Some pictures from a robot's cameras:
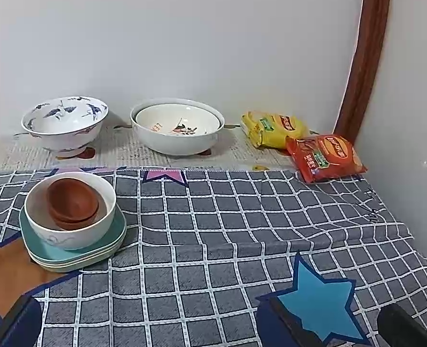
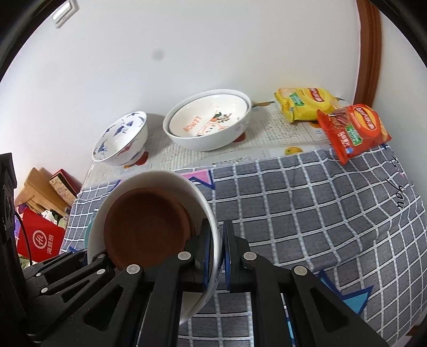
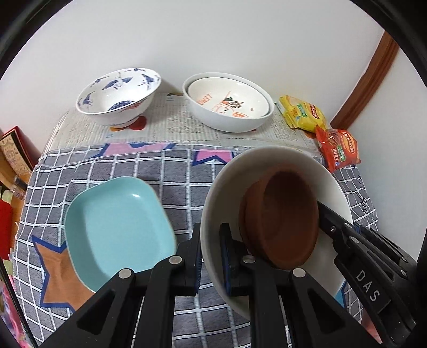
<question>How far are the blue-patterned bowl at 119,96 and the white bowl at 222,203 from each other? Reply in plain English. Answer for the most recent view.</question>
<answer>Estimated: 37.2 cm.</answer>
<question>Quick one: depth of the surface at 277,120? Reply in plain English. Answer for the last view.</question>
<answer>39.0 cm, roughly.</answer>
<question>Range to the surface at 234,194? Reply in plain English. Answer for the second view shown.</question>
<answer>It's roughly 27.3 cm from the lens.</answer>
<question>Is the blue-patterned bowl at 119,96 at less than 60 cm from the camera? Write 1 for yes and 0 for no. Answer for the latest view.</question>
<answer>1</answer>
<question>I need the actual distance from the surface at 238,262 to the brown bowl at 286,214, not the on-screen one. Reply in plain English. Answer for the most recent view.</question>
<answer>It's about 6.8 cm.</answer>
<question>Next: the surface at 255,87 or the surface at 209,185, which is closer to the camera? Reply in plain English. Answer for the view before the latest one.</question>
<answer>It's the surface at 209,185.</answer>
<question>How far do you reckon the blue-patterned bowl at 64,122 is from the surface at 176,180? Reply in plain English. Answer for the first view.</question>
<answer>Best guess: 30.4 cm.</answer>
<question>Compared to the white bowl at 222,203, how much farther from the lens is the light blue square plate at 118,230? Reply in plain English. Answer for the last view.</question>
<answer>7.7 cm, approximately.</answer>
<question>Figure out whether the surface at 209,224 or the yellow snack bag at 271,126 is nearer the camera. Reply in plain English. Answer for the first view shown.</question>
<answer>The surface at 209,224 is closer to the camera.</answer>
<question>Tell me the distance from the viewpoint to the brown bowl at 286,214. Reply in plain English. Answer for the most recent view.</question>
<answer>I'd estimate 12.2 cm.</answer>
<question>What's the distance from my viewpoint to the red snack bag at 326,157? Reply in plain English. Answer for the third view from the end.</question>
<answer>About 60.8 cm.</answer>
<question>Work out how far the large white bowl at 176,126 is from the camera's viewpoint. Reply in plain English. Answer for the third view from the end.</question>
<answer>It's roughly 68.1 cm from the lens.</answer>
